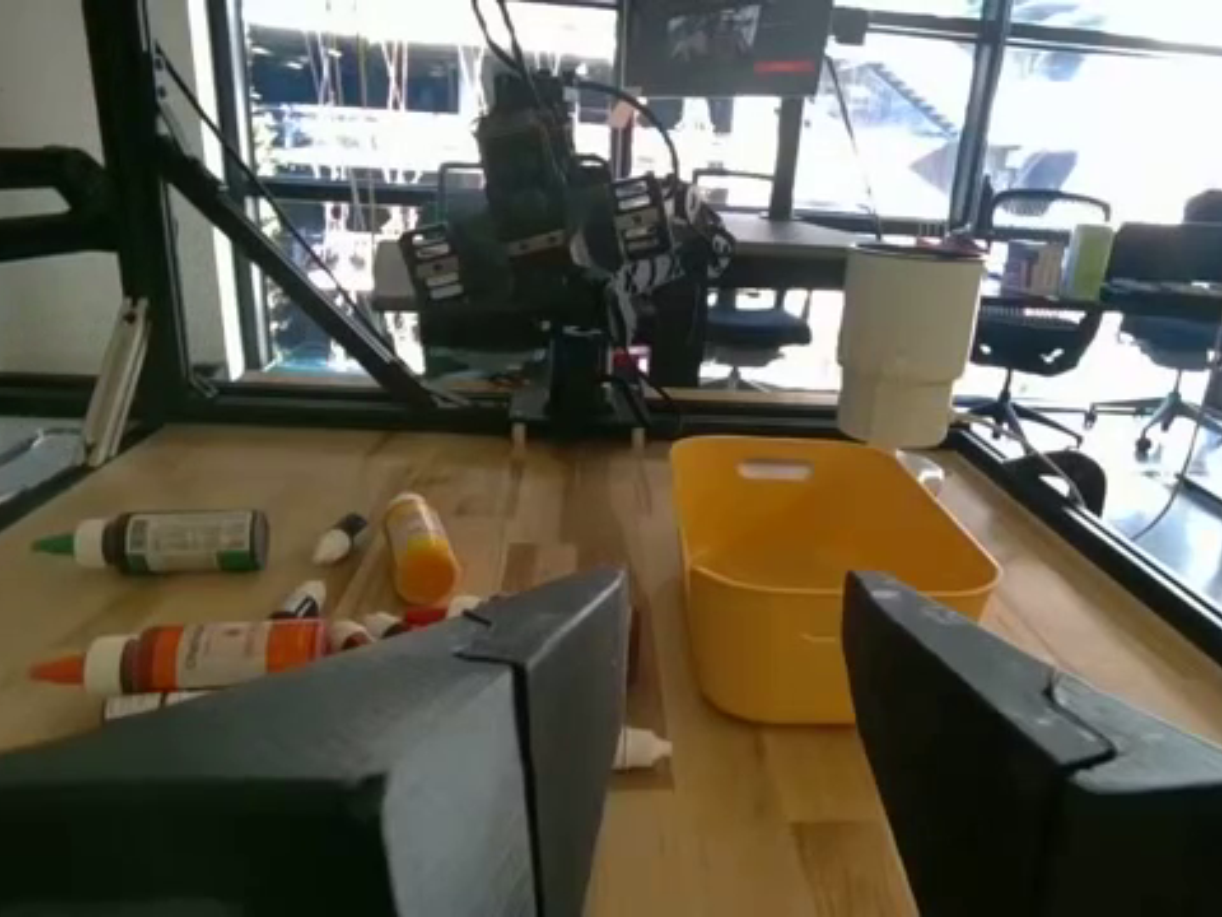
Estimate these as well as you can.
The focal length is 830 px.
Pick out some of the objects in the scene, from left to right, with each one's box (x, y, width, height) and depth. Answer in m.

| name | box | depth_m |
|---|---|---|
| orange pill bottle | [384, 492, 77, 114] | 0.455 |
| black monitor | [624, 0, 208, 97] | 1.192 |
| yellow plastic bin | [672, 436, 329, 287] | 0.546 |
| white plastic container | [838, 242, 147, 206] | 0.619 |
| black office chair | [960, 188, 153, 258] | 2.991 |

